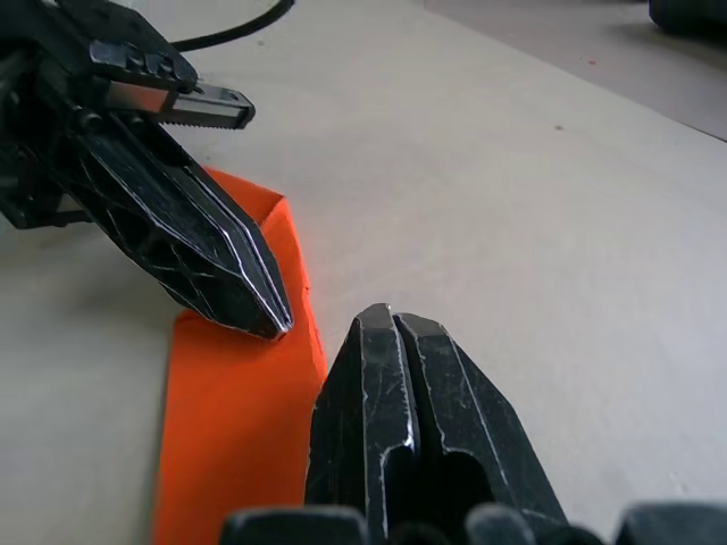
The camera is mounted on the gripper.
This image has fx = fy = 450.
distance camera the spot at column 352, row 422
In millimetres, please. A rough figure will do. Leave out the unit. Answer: 62
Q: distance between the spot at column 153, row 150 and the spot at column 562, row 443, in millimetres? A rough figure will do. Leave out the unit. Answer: 122
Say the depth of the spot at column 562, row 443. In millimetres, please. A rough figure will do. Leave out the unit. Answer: 100
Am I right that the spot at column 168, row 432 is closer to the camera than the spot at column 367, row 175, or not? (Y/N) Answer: Y.
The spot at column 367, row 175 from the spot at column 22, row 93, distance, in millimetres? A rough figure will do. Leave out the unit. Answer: 105
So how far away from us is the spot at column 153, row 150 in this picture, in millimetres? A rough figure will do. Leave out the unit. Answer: 113
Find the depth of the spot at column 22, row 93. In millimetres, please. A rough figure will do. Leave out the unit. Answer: 104
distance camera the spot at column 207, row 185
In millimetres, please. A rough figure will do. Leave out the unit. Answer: 115
